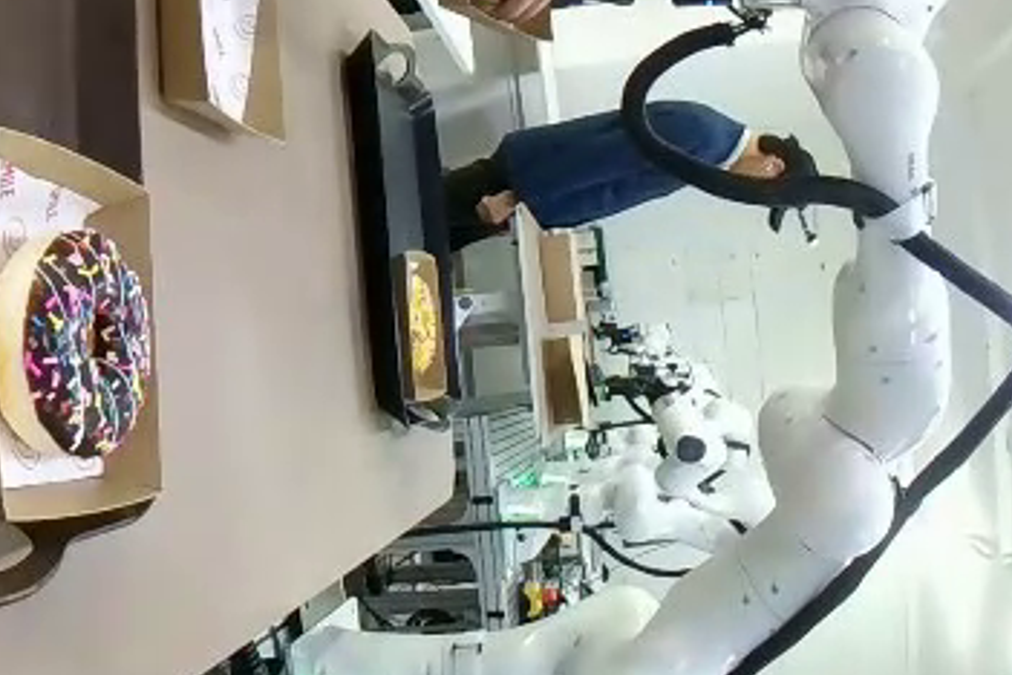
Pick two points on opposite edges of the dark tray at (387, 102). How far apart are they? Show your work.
Real span ≈ 39.8 cm
Opposite edges: (387, 45), (420, 422)
Span in pixels = sqrt((420 - 387)^2 + (422 - 45)^2) = 378 px
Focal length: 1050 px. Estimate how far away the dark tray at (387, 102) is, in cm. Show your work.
Distance from the camera = focal length * real span / span in pixels = 1050 * 39.8 / 378 = 110.6 cm
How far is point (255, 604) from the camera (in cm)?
65.6
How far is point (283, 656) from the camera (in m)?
1.06
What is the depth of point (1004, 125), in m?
3.41
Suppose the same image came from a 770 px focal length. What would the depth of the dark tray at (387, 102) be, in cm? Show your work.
Distance from the camera = focal length * real span / span in pixels = 770 * 39.8 / 378 = 81.1 cm
